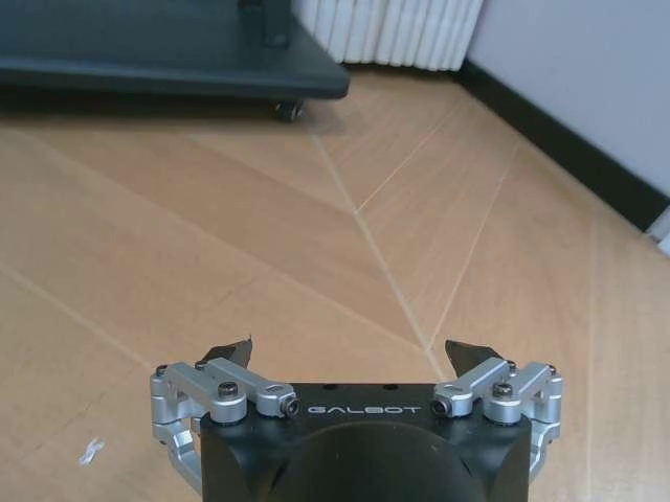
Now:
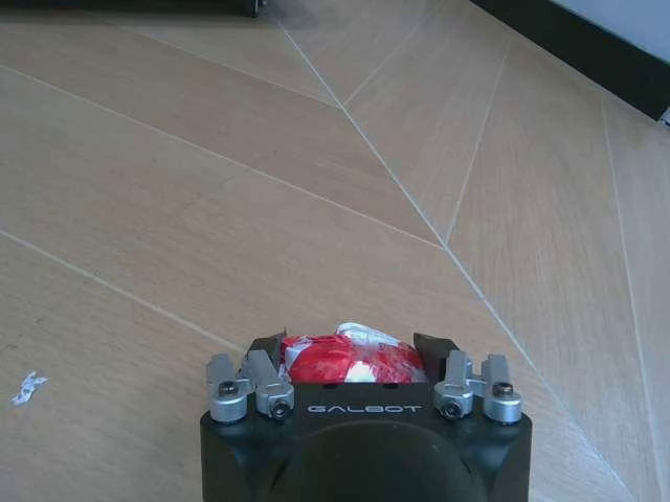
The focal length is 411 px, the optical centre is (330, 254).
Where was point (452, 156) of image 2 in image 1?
[446, 264]
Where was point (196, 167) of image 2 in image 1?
[229, 267]
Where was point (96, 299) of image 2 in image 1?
[144, 381]
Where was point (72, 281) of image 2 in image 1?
[127, 364]
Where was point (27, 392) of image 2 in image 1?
[90, 455]
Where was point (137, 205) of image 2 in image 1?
[181, 299]
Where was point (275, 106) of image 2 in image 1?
[299, 210]
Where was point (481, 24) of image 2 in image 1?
[490, 130]
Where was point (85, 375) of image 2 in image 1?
[131, 445]
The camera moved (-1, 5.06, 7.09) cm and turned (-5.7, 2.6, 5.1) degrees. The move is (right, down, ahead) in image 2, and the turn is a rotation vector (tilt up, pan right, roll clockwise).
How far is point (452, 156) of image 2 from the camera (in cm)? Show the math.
In image 1: (446, 264)
Lens distortion: small
Without the rotation = (446, 264) rotated by (5.7, -2.6, -5.1) degrees = (425, 214)
Shift in y = 214 - 156 = 58 px
Pixels from centre = 214 - 254 = -40 px
Depth = (focal length × move down - pixels from centre × move ahead) / shift = (411 × 5.06 - (-40) × 7.09) / 58 = (2079.66 - (-283.6)) / 58 = 2363.26 / 58 = 40.7 cm
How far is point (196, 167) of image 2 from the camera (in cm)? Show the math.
In image 1: (229, 267)
Lens distortion: small
Without the rotation = (229, 267) rotated by (5.7, -2.6, -5.1) degrees = (209, 236)
Shift in y = 236 - 167 = 69 px
Pixels from centre = 236 - 254 = -18 px
Depth = (focal length × move down - pixels from centre × move ahead) / shift = (411 × 5.06 - (-18) × 7.09) / 69 = (2079.66 - (-127.62)) / 69 = 2207.28 / 69 = 32.0 cm
